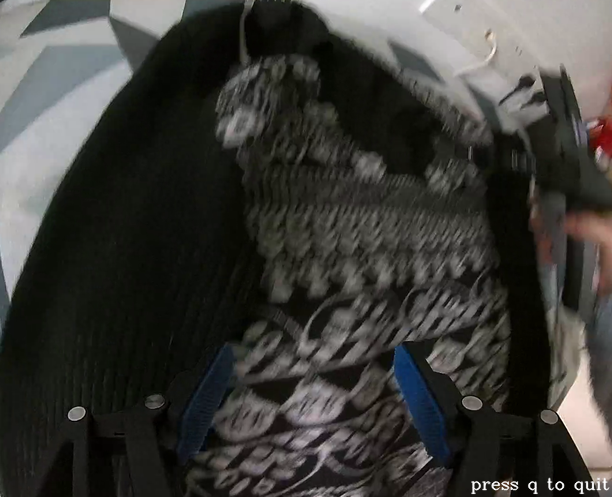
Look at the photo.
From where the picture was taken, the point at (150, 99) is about six inches away.
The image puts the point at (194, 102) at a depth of seven inches.
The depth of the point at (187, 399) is three inches.
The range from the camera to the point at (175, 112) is six inches.
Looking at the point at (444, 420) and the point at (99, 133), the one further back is the point at (99, 133).
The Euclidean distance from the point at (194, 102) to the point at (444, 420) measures nine inches.
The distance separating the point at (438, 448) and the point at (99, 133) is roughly nine inches.
